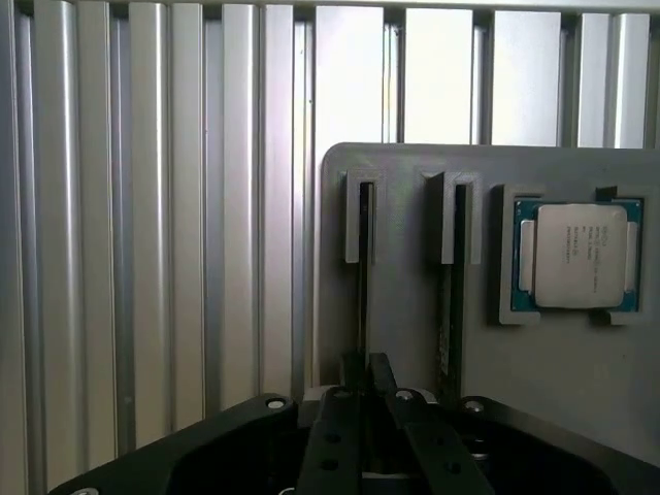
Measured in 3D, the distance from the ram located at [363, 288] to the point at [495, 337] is 6.3 cm.
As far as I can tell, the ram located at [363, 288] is 17.3 cm from the camera.
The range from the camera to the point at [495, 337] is 17.7 cm.
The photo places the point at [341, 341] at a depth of 17.9 cm.
